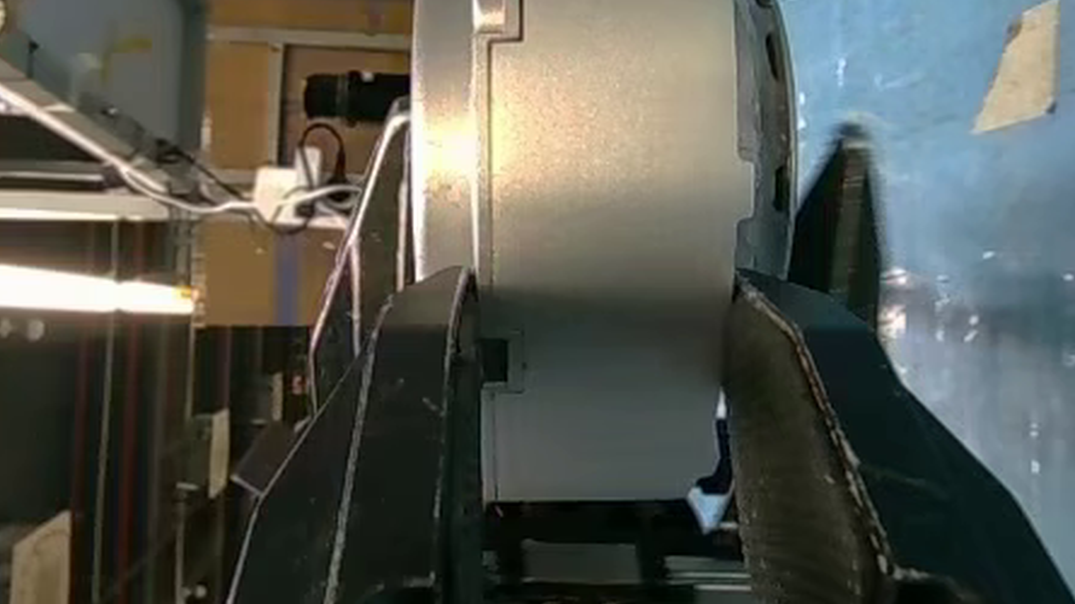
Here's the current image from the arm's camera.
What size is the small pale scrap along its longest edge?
1.0 in
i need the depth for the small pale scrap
7.9 in
